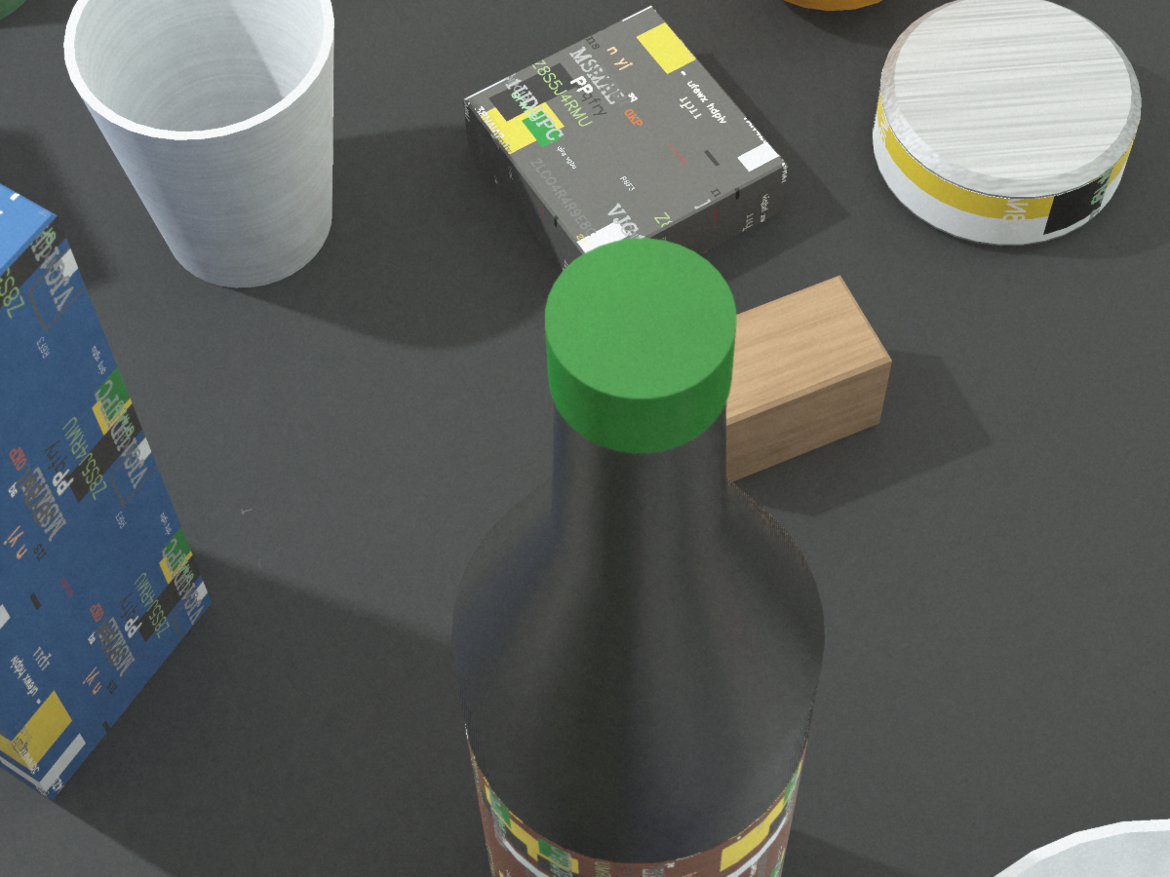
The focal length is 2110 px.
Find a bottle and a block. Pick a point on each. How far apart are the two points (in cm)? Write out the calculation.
Bottle: pixel (638, 604), depth: about 37.9 cm
Block: pixel (801, 377), depth: about 62.8 cm
Offset across the image: about 7.3 cm
Depth offset = 62.8 - 37.9 = 24.9 cm
Straight-line distance = sqrt(offset across the image^2 + depth offset^2) = sqrt(7.3^2 + 24.9^2) = 25.9 cm
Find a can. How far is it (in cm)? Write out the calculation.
Position in the image: (1005, 120)
Edge pixels: (878, 101), (1133, 140)
Size in the image = sqrt((1133 - 878)^2 + (140 - 101)^2) = 258 px
Real size: about 8.3 cm
Distance = focal length * real size / size in the image = 2110 * 8.3 / 258 = 67.9 cm
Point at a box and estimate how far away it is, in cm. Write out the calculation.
Position in the image: (624, 145)
Edge pixels: (517, 211), (729, 98)
Size in the image = sqrt((729 - 517)^2 + (211 - 98)^2) = 240 px
Real size: about 8.0 cm
Distance = focal length * real size / size in the image = 2110 * 8.0 / 240 = 70.3 cm
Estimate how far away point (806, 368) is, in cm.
63.0
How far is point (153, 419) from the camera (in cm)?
67.2
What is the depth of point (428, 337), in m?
0.686
